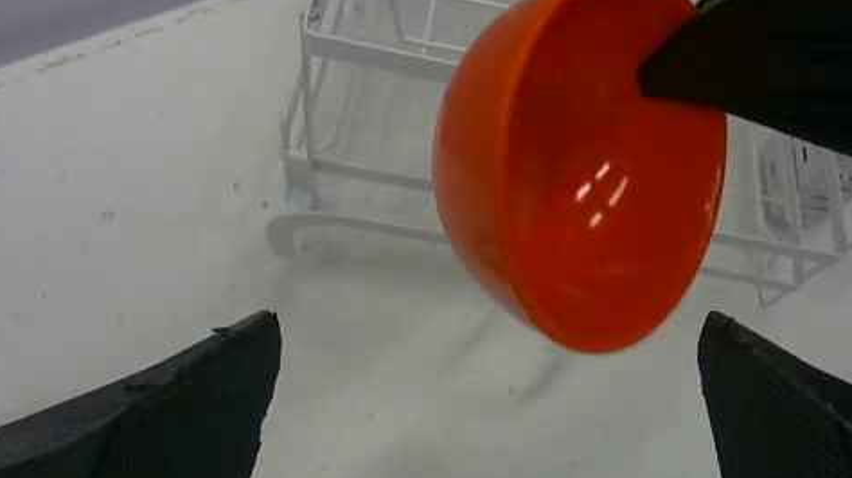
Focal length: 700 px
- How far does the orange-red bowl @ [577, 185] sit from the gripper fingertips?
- About 11.8cm.
